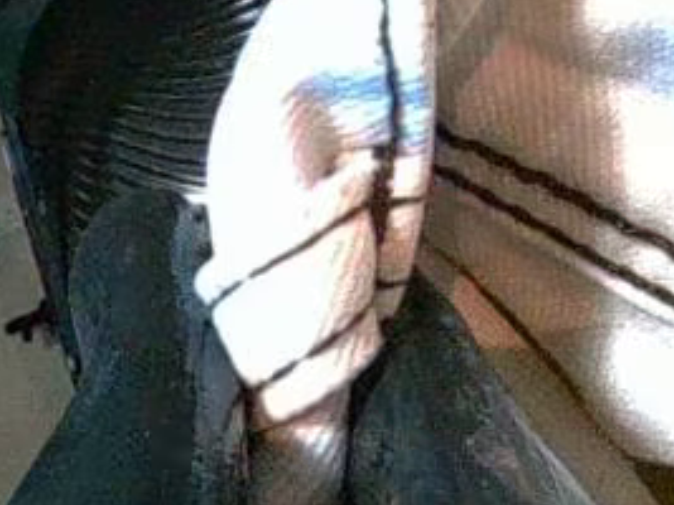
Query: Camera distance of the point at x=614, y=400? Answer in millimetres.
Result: 93 mm.
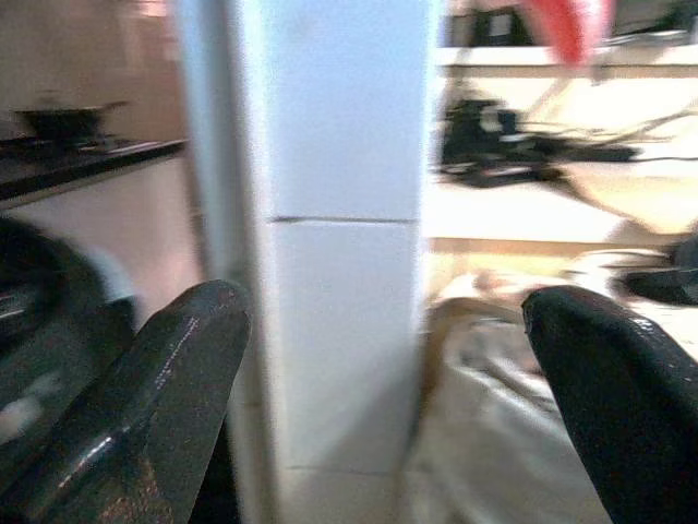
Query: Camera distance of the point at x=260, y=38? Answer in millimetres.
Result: 297 mm.
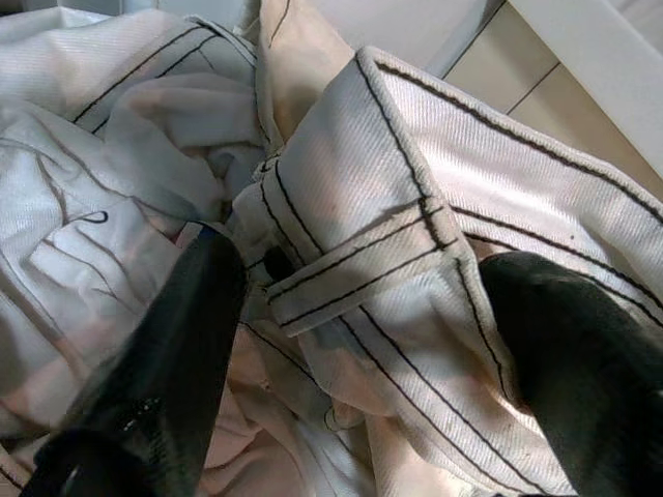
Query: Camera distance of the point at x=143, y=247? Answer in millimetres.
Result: 120 mm.
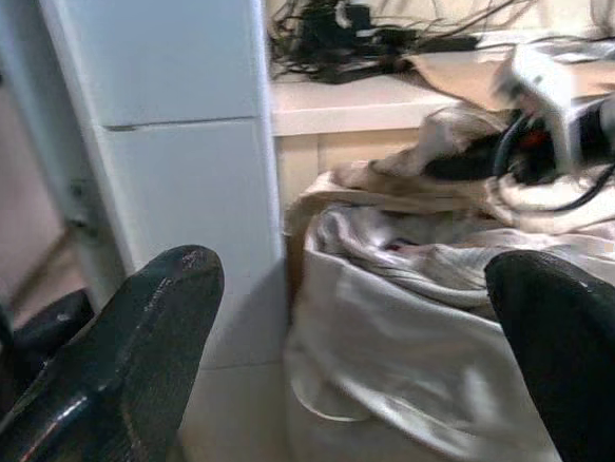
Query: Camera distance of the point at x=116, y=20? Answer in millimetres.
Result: 287 mm.
